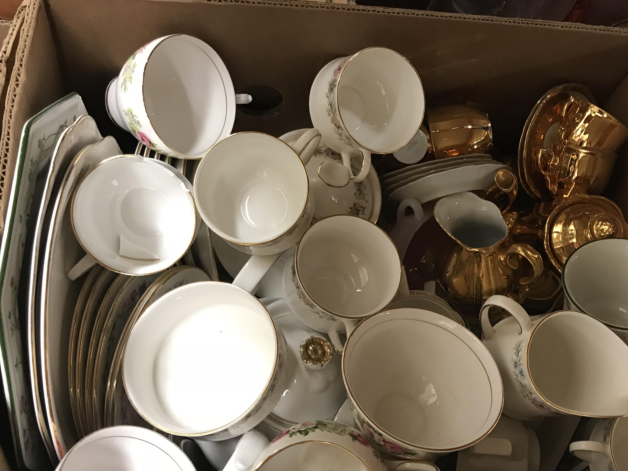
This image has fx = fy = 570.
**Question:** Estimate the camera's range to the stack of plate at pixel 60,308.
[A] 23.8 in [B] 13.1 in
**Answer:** B

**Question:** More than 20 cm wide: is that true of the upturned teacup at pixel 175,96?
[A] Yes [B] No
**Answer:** B

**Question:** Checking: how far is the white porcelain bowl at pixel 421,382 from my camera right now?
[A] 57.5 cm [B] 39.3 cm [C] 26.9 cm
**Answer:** B

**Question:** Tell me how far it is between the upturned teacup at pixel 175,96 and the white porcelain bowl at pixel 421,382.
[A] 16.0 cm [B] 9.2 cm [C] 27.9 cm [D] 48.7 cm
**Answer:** C

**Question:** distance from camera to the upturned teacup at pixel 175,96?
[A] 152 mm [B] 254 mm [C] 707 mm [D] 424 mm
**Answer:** D

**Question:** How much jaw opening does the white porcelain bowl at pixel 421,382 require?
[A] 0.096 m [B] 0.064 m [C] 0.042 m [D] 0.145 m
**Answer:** A

